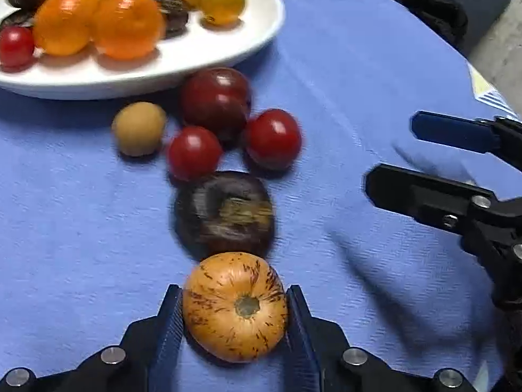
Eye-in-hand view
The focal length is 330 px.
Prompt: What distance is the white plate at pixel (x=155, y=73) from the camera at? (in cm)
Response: Approximately 15.0 centimetres

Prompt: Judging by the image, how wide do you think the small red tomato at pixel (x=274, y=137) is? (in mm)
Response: Approximately 29 millimetres

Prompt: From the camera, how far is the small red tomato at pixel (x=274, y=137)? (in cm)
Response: Approximately 15.6 centimetres

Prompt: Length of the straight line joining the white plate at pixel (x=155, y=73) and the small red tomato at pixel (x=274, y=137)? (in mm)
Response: Approximately 68 millimetres

